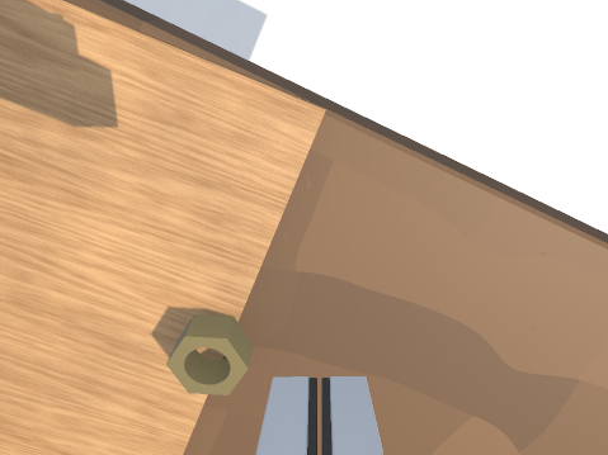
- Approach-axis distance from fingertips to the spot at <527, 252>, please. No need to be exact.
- 13 cm more.
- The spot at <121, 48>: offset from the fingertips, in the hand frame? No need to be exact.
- The move is 7 cm left, 6 cm up and 13 cm forward.
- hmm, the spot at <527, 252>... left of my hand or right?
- Easy: right.
